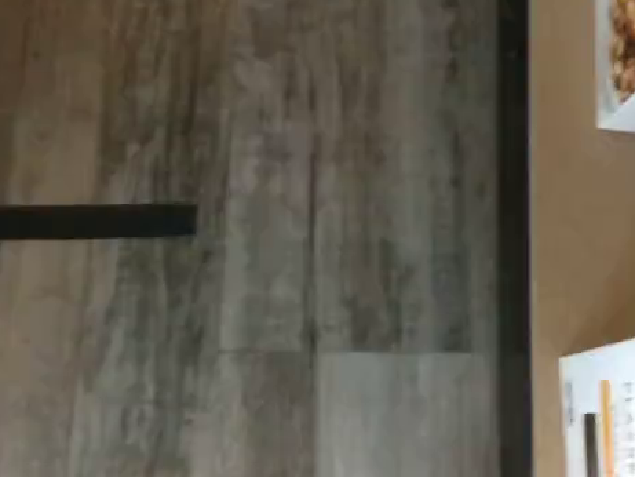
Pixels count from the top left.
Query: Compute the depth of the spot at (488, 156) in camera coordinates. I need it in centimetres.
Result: 47.0
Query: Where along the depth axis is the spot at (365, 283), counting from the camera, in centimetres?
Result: 45.5
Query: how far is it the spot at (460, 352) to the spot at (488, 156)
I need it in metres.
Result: 0.113
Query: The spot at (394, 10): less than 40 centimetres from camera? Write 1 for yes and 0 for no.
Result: 0
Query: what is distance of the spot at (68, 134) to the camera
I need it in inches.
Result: 18.7
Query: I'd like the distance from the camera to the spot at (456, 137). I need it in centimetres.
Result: 47.3
